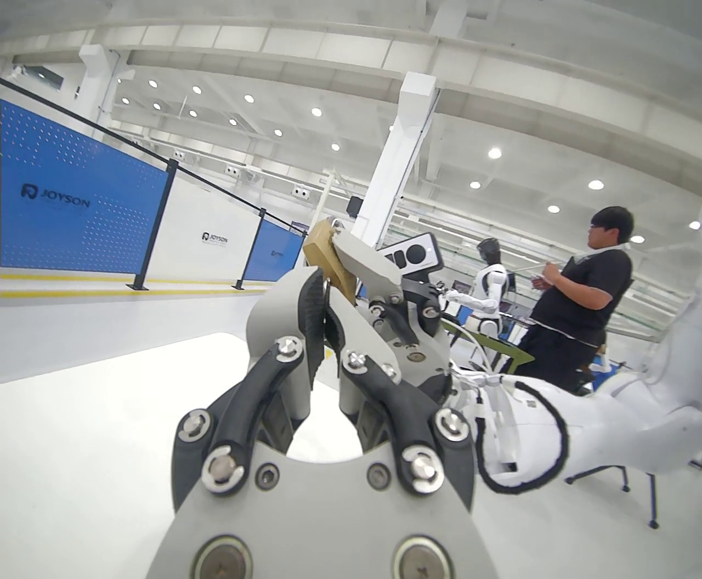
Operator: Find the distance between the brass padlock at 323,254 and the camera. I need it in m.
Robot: About 0.13 meters.
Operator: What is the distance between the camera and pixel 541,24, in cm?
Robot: Pixel 541,24 sits about 495 centimeters away.
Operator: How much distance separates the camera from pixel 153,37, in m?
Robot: 7.43 meters or so.
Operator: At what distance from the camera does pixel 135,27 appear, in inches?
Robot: About 294 inches from the camera.
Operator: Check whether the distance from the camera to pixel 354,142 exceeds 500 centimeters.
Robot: yes
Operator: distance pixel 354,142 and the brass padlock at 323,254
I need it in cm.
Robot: It comes to 932 centimeters.
